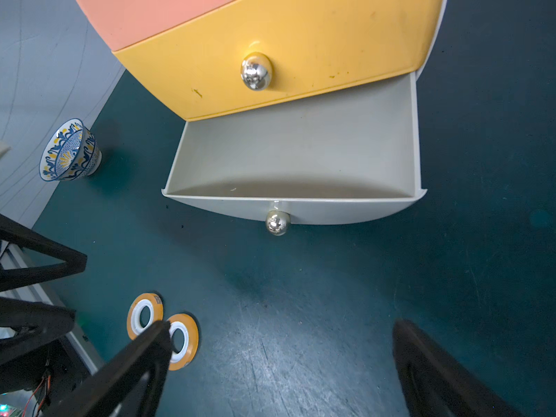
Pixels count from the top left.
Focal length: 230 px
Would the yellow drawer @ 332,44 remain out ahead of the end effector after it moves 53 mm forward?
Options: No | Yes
Yes
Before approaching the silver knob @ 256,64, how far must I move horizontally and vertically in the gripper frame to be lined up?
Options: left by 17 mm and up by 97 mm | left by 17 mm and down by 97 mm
left by 17 mm and up by 97 mm
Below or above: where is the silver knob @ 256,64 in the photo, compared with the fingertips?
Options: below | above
above
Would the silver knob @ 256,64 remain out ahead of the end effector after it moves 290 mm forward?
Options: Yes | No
No
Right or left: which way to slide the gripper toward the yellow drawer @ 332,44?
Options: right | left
right
